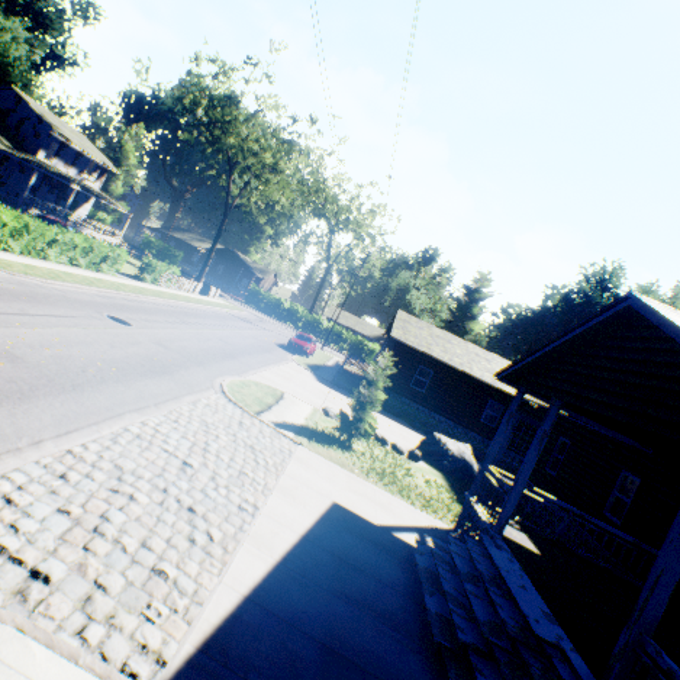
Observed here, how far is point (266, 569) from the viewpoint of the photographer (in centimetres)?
751

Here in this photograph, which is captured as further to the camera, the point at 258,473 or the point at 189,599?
the point at 258,473

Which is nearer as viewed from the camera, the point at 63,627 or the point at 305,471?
the point at 63,627

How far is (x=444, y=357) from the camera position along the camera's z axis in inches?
1260

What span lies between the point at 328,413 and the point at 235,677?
1482 centimetres

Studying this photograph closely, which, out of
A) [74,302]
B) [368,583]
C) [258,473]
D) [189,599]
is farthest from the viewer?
[74,302]

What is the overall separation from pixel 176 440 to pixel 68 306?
378 inches

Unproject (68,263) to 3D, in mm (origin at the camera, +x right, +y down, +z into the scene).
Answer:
(-15137, -4279, 24197)

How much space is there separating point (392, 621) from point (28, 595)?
5474 mm

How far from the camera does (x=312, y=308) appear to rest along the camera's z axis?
256 ft

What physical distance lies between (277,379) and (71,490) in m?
16.0

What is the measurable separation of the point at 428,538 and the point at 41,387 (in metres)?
9.74

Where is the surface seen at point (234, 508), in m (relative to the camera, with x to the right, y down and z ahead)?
(-1.98, 3.03, 8.72)

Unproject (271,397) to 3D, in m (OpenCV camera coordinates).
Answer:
(-2.70, 2.16, 18.03)

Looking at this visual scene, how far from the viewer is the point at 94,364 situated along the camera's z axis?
1198 centimetres

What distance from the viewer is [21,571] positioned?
495 cm

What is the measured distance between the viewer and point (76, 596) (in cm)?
506

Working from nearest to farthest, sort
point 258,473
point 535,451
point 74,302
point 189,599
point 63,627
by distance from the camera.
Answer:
point 63,627
point 189,599
point 258,473
point 535,451
point 74,302

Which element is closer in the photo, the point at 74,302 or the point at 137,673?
the point at 137,673

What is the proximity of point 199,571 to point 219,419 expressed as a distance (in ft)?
21.0

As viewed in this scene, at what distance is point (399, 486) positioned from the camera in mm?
15428

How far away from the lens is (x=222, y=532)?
7.77 m

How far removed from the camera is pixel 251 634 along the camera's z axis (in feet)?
19.9
